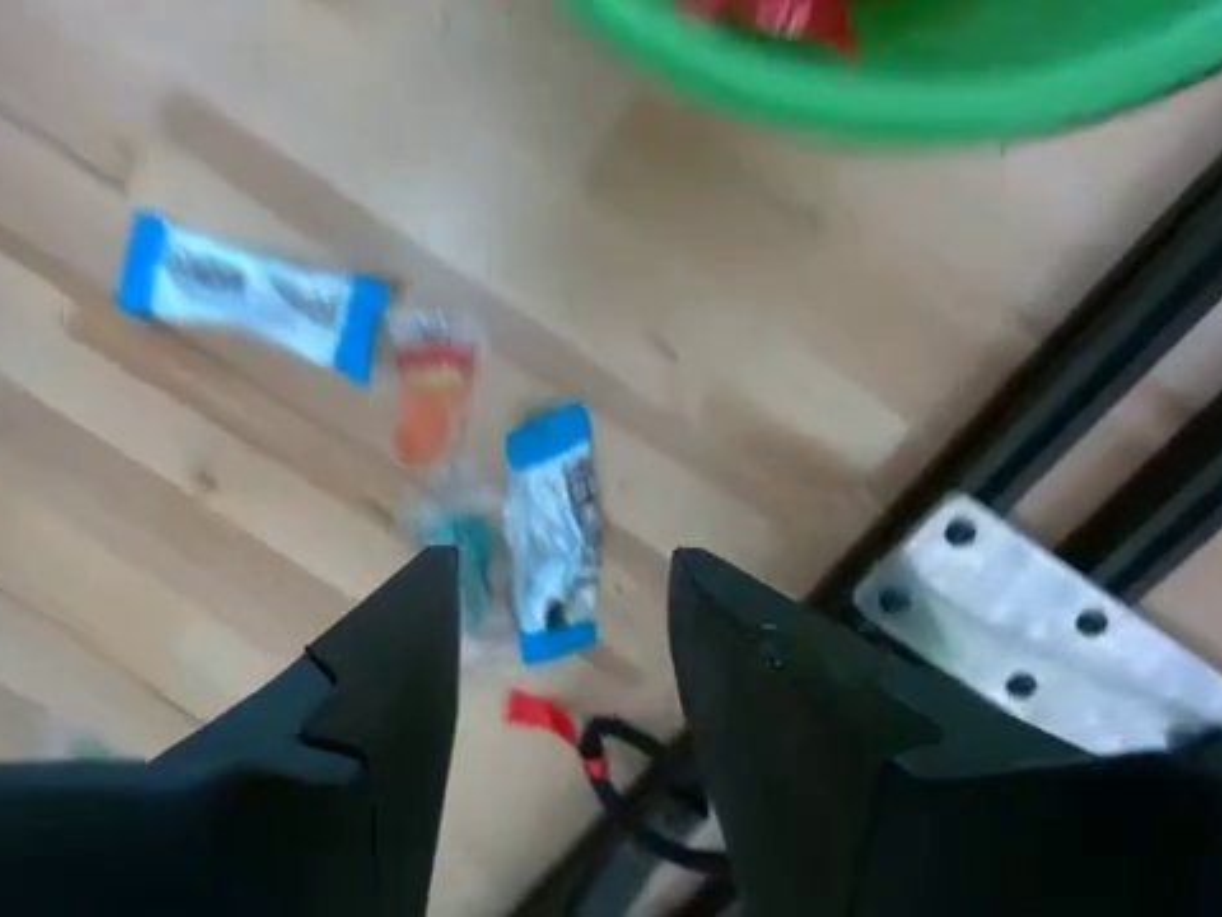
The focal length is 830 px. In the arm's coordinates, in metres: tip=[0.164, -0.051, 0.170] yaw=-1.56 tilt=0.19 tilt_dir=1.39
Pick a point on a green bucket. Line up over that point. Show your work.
Green bucket: at (973, 67)
Where the gripper would land: (642, 341)
Offset right in the picture ≈ 0.053 m
Offset up in the picture ≈ 0.068 m
Picture right, in the arm's axes = (cos(yaw), sin(yaw)) = (cos(-1.56), sin(-1.56)) = (0.011, -1.000)
Picture up, in the arm's axes = (-sin(yaw), cos(yaw)) = (1.000, 0.011)
Move = offset right × picture right + offset up × picture up = 0.053 × (0.011, -1.000) + 0.068 × (1.000, 0.011) = (0.069, -0.052) m
Target = tip + move = (0.164, -0.051) + (0.069, -0.052) = (0.233, -0.103) m
Distance to move = √(0.069² + (-0.052)²) = 0.086 m
Lined up before moving (within 0.02 m)? 0.086 ≥ 0.02, so no
